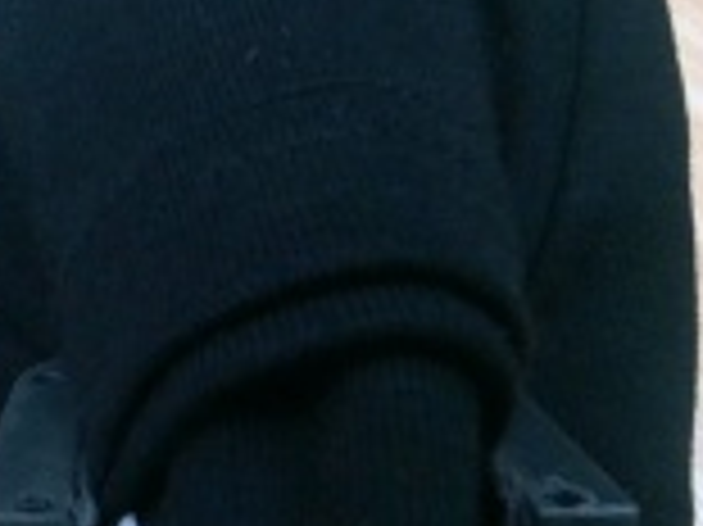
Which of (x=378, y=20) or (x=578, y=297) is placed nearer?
(x=378, y=20)

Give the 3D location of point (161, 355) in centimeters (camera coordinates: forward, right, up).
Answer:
(7.7, -1.5, -0.7)

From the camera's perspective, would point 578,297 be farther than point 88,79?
Yes

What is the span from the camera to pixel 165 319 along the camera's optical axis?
3.08 inches

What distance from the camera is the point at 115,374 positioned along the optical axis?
0.079 m

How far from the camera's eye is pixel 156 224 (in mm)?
83

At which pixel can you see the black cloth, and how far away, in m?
(274, 201), 0.081 m

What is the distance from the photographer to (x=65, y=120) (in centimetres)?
9.1

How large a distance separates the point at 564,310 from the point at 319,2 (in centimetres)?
5.2

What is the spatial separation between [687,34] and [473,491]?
301mm

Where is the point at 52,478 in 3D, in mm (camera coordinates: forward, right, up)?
(76, -24, -17)

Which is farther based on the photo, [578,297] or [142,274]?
[578,297]

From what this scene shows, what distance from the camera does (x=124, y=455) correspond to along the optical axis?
77 millimetres

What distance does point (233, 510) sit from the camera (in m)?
0.073

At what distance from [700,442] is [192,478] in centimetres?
20.9

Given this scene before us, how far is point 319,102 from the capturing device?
86mm

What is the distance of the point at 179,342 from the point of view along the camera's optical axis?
77 mm
